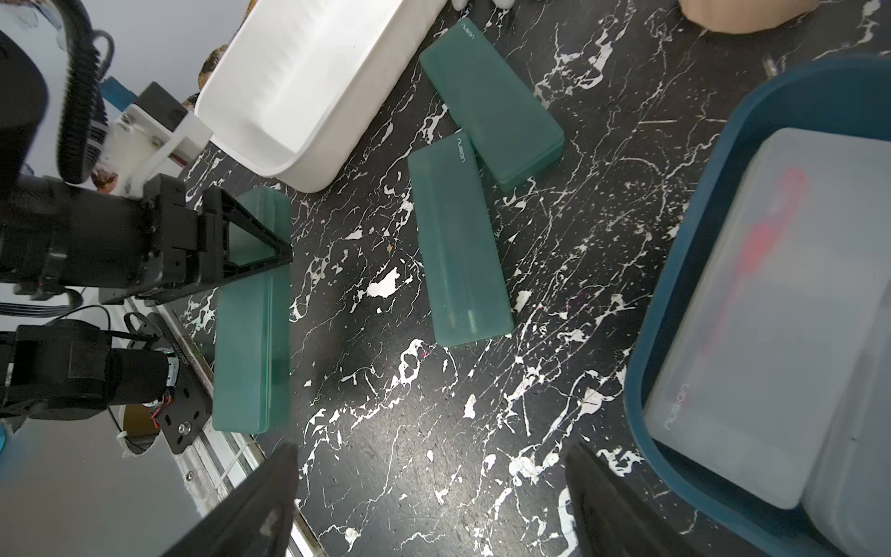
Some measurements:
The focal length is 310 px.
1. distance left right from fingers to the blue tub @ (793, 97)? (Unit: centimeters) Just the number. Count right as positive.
+21.4
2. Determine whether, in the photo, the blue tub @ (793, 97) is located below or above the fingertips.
Above
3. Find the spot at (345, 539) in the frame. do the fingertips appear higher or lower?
Higher
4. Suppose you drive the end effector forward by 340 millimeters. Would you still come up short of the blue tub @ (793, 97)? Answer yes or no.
No
